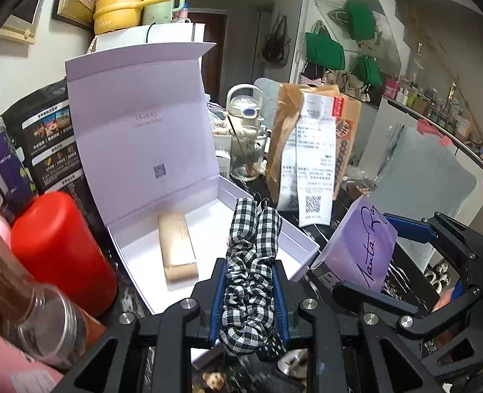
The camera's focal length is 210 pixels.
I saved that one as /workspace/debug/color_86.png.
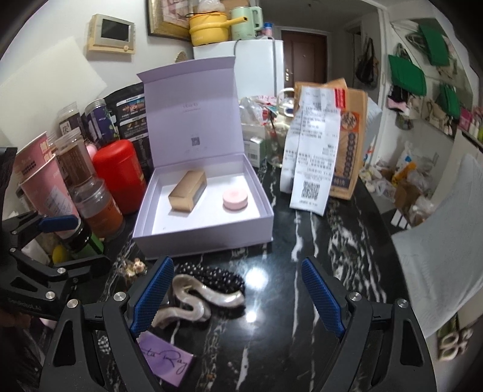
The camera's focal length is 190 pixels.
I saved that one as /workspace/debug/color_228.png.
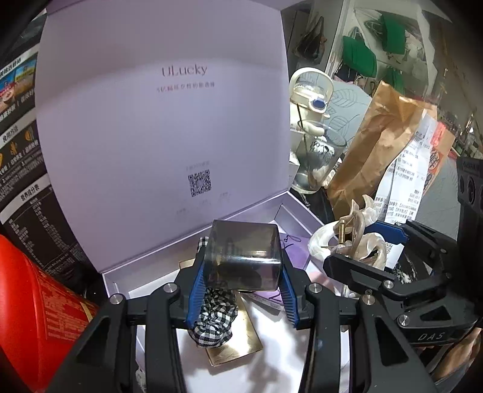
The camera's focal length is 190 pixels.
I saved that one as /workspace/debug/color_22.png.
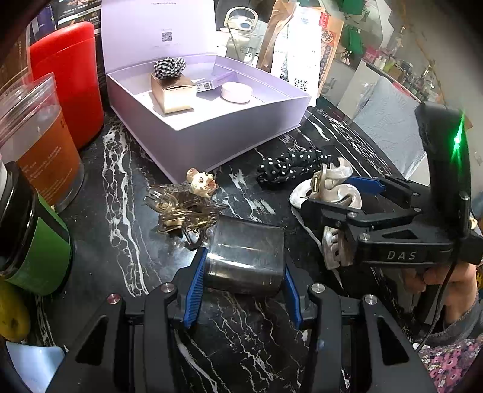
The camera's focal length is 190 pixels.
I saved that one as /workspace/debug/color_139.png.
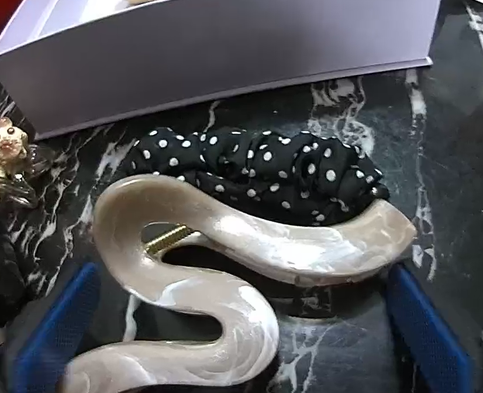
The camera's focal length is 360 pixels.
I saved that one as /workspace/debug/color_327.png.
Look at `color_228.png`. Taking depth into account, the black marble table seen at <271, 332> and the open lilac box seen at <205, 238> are 16.4 cm apart.
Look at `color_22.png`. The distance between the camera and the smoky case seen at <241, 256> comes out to 9.4 cm.
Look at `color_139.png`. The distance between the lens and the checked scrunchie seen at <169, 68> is 17.0 cm.
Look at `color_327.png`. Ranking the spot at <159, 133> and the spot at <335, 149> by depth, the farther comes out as the spot at <159, 133>.
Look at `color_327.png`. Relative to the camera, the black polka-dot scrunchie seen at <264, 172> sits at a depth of 12.1 cm.
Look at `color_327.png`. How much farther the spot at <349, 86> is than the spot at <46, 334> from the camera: 9.0 cm.
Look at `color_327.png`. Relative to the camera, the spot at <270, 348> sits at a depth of 8.6 cm.
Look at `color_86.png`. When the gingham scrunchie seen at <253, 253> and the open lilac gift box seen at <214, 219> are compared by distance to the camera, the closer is the gingham scrunchie.
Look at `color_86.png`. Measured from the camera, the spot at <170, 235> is 27.5 cm away.
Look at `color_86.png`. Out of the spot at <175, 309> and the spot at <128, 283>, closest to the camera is the spot at <175, 309>.
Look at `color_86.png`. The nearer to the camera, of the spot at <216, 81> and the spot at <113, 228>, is the spot at <113, 228>.
